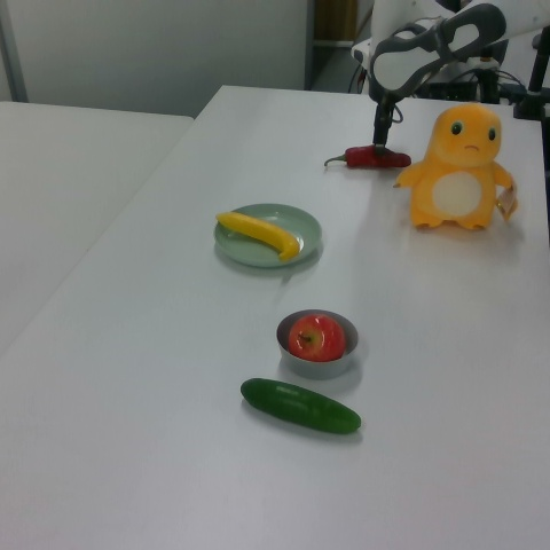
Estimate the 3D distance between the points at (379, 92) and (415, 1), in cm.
20.0
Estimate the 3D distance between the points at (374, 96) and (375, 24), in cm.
16.0
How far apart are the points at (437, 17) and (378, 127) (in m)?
0.25
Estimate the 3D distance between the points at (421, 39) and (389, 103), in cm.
26.3
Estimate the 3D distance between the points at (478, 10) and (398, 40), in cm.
16.3
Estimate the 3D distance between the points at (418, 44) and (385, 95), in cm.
24.2
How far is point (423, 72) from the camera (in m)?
1.16
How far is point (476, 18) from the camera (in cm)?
104.9
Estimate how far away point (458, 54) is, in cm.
110.1
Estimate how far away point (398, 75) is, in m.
1.19
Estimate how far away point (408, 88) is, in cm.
120.7
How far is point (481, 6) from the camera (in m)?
1.04
